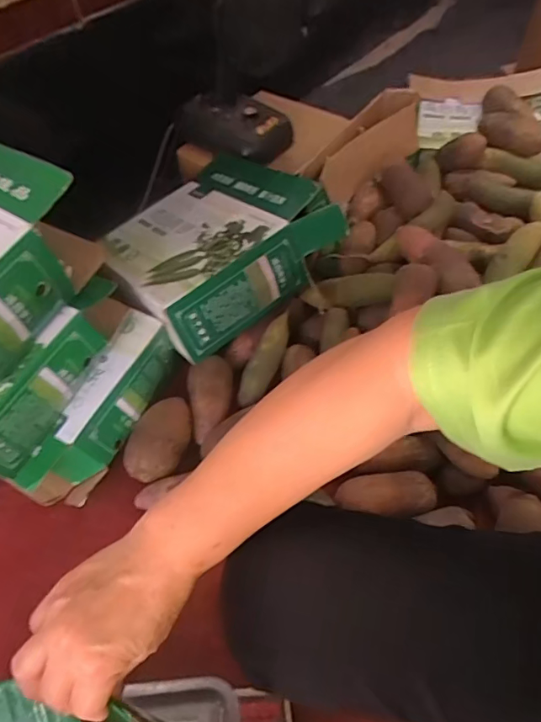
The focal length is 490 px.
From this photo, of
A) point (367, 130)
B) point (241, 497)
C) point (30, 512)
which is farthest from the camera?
point (367, 130)

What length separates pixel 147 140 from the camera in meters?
1.452

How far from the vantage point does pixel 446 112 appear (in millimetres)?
1327

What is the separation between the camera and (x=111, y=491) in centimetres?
82.7

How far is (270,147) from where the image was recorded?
1.161 metres

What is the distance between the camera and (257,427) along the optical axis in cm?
29.5

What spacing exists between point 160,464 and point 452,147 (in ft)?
3.250

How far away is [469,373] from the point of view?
0.246 metres

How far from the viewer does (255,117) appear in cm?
114.9

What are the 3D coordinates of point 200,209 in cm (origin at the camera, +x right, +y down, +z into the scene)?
(-13.8, -29.6, 101.2)

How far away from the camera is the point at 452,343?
0.254m

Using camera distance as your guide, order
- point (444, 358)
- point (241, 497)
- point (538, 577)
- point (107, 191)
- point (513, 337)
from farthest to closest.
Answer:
point (107, 191), point (538, 577), point (241, 497), point (444, 358), point (513, 337)

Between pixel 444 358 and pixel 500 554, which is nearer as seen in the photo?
pixel 444 358

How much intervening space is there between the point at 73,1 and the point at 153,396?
72.1 centimetres

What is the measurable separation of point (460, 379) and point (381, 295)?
2.149 feet

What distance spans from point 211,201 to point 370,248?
1.083 feet

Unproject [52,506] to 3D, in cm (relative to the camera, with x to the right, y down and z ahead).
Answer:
(-36.8, 24.7, 81.6)

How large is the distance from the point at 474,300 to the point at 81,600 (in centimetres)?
28.6

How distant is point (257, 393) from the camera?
0.912 m

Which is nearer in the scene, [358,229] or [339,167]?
[358,229]

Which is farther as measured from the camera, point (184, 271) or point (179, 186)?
point (179, 186)

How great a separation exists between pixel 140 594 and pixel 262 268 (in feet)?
2.210

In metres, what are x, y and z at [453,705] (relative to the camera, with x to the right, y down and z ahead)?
(0.125, 0.237, 0.318)
